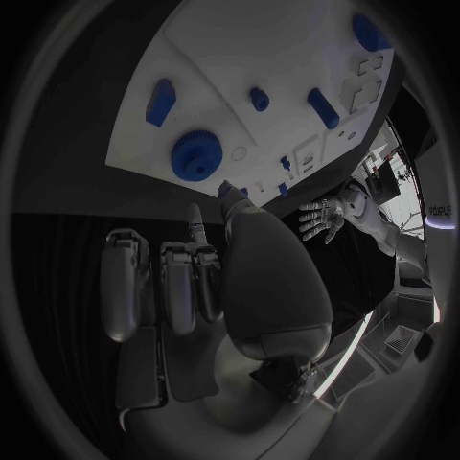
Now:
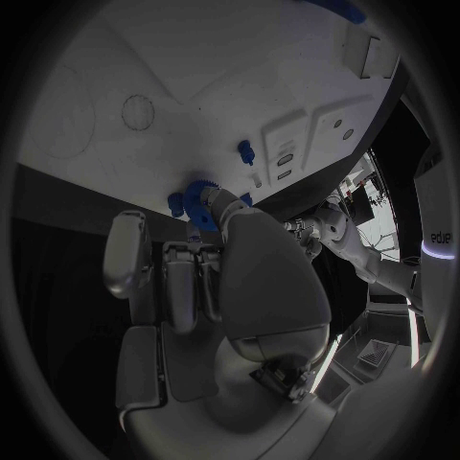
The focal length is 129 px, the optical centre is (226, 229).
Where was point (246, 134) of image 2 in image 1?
[285, 153]
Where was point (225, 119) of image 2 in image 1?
[275, 149]
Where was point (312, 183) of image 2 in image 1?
[332, 169]
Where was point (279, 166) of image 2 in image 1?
[304, 165]
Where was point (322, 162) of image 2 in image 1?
[336, 155]
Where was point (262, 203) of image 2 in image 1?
[293, 188]
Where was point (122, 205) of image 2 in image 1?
[208, 198]
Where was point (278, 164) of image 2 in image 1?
[303, 164]
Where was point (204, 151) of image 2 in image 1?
[263, 165]
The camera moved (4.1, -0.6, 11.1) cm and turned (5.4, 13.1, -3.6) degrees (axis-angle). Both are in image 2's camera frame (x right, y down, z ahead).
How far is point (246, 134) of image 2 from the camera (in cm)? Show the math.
Same point in image 1: (285, 153)
Lens distortion: too large to triangulate
Depth by eye ≈ 11.4 cm
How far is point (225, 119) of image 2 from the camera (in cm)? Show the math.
Same point in image 1: (275, 149)
Lens distortion: too large to triangulate
Depth by eye ≈ 9.3 cm
